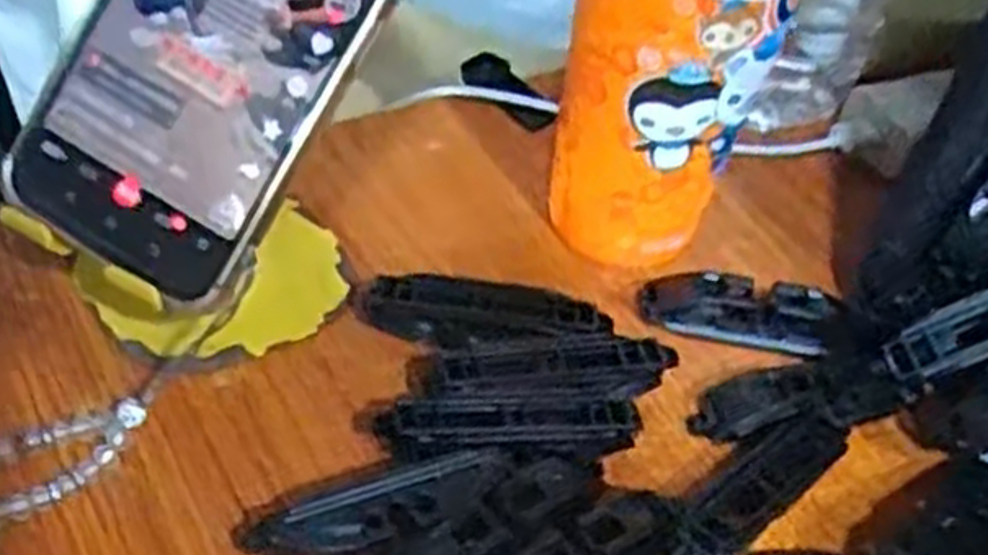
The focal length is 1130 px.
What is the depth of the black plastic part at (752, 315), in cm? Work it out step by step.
Edge pixels: (637, 293), (835, 328)
Real size ≈ 7.1 cm
Apparent size = sqrt((835 - 637)^2 + (328 - 293)^2) = 201 px
Distance = focal length * real size / apparent size = 1130 * 7.1 / 201 = 39.9 cm
